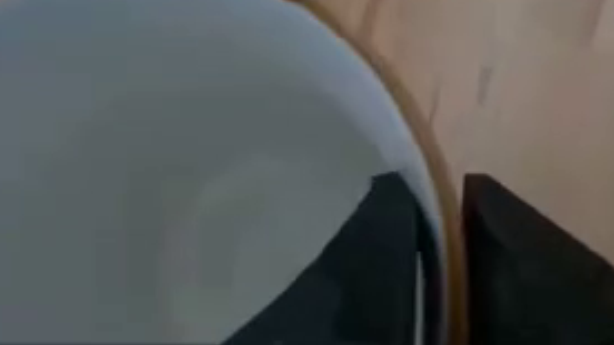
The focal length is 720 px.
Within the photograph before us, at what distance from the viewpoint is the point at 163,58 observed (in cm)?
12.5

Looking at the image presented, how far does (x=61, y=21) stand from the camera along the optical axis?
119 mm

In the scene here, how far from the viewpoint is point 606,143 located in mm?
195

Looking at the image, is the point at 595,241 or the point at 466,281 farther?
the point at 595,241

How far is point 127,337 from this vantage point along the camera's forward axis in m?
0.147

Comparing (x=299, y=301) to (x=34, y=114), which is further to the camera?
(x=34, y=114)

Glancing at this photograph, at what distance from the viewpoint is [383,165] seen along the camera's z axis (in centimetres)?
12.0

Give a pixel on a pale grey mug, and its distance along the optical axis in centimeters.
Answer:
(90, 217), 14.2 centimeters

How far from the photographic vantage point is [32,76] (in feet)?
0.410

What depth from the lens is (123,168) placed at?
14.0 centimetres

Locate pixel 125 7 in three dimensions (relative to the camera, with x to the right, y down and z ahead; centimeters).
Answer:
(-2.9, -2.7, 11.7)

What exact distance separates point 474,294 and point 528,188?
0.385 feet

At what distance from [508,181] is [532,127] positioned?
0.056 feet

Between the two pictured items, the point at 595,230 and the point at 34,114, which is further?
the point at 595,230

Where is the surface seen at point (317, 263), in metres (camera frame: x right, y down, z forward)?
(0.001, 0.009, 0.078)

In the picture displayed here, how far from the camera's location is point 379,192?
97 millimetres

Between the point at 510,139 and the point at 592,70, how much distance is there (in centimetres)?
3.1

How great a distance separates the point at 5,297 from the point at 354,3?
13.4 cm
